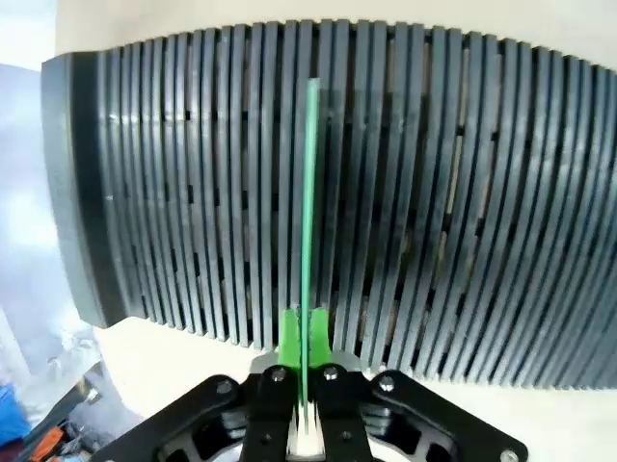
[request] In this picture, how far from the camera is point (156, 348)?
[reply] 10.3 inches.
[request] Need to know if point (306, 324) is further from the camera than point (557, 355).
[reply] No.
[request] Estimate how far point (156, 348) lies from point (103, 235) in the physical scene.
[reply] 4.6 inches.
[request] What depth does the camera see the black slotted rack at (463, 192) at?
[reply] 5.5 inches.
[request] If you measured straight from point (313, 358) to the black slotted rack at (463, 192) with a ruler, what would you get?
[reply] 3.7 inches.
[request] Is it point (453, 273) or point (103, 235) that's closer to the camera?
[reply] Point (453, 273).
